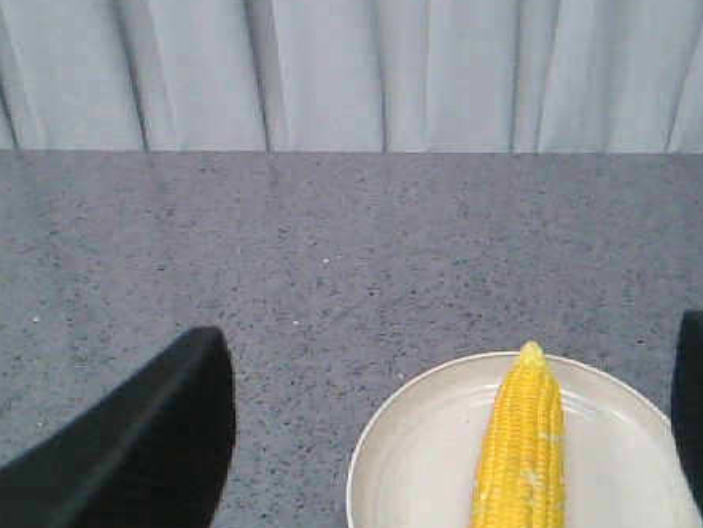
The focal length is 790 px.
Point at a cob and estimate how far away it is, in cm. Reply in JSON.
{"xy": [517, 520], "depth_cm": 38.7}
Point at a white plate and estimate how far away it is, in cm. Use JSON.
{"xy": [633, 524], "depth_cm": 43.2}
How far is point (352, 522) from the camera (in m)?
0.412
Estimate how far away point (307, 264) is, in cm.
63.3
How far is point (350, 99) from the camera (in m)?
0.774
